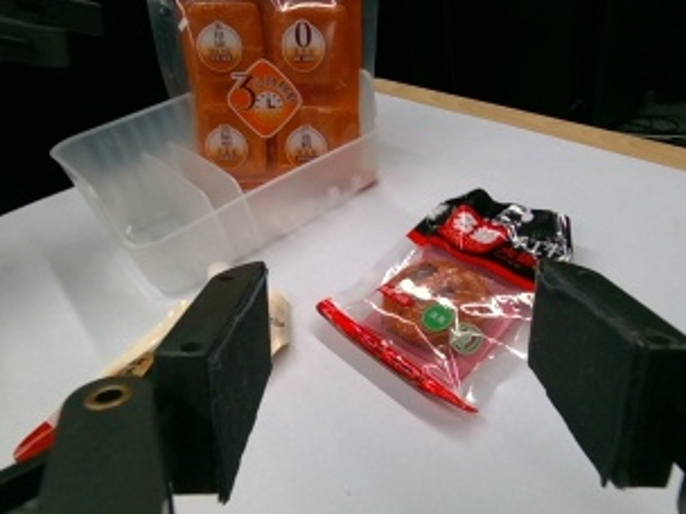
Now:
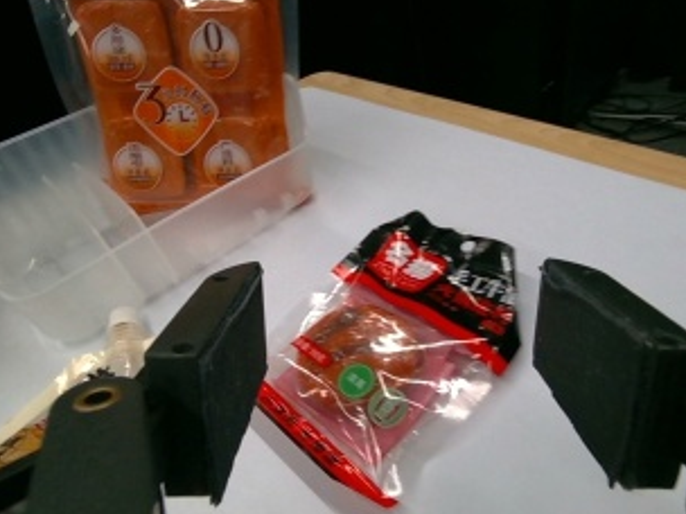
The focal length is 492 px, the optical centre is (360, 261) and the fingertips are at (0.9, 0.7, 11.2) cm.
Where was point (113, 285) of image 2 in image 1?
[209, 245]
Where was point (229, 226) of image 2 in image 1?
[305, 201]
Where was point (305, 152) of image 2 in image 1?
[373, 140]
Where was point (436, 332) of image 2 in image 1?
[504, 283]
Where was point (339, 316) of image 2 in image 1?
[418, 269]
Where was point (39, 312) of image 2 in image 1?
[142, 266]
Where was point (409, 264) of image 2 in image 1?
[475, 231]
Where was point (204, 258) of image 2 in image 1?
[284, 227]
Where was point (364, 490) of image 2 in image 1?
[448, 402]
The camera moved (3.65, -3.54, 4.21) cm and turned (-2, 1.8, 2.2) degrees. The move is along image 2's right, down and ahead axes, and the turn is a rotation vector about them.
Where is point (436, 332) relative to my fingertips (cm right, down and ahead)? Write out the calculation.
In image 1: (504, 283)
Lens distortion: small
Without the rotation = (504, 283) rotated by (2, -1.8, -2.2) degrees = (488, 261)
Disparity in y = 261 - 332 = -71 px
Pixels from centre = 261 - 261 = 0 px
Depth = (focal length * move down - pixels from centre * move ahead) / disparity = (492 * (-3.54) - 0 * 4.21) / (-71) = (-1741.68 - 0) / (-71) = -1741.68 / (-71) = 24.5 cm
Right of the camera = (x - centre x) * depth / focal length = (436 - 360) * 24.5 / 492 = 3.8 cm
Down from the camera = (y - centre y) * depth / focal length = (332 - 261) * 24.5 / 492 = 3.5 cm
Offset = (right, down, depth) - fingertips = (3.8, 3.5, 24.5) - (0.9, 0.7, 11.2) = (2.9, 2.8, 13.3) cm
Between the fingers? no
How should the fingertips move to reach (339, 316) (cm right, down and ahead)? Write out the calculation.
In image 1: (418, 269)
Lens distortion: small
Without the rotation = (418, 269) rotated by (2, -1.8, -2.2) degrees = (402, 250)
Disparity in y = 250 - 316 = -66 px
Pixels from centre = 250 - 261 = -11 px
Depth = (focal length * move down - pixels from centre * move ahead) / disparity = (492 * (-3.54) - (-11) * 4.21) / (-66) = (-1741.68 - (-46.31)) / (-66) = -1695.37 / (-66) = 25.7 cm
Right of the camera = (x - centre x) * depth / focal length = (339 - 360) * 25.7 / 492 = -1.1 cm
Down from the camera = (y - centre y) * depth / focal length = (316 - 261) * 25.7 / 492 = 2.9 cm
Offset = (right, down, depth) - fingertips = (-1.1, 2.9, 25.7) - (0.9, 0.7, 11.2) = (-2.0, 2.2, 14.5) cm
Between the fingers? no
